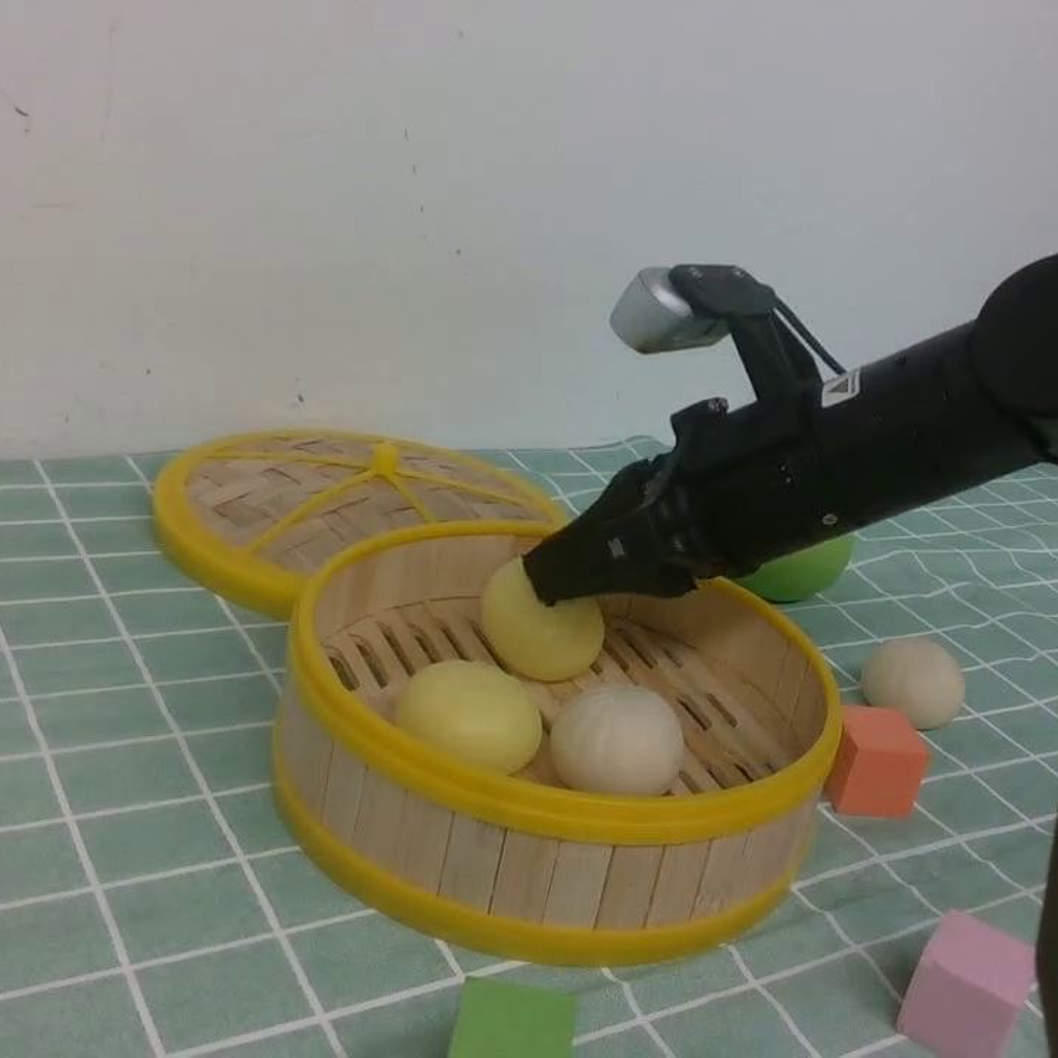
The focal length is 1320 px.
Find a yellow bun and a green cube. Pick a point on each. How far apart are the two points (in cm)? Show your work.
Yellow bun: pixel (548, 637), depth ~ 56.2 cm
Green cube: pixel (509, 1008), depth ~ 38.3 cm
Offset in the image plane ~ 9.5 cm
Depth offset = 56.2 - 38.3 = 17.9 cm
Total distance = sqrt(offset in the image plane**2 + depth offset**2) = sqrt(9.5**2 + 17.9**2) = 20.3 cm
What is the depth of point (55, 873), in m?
0.435
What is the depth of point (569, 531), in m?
0.543
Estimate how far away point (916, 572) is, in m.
0.868
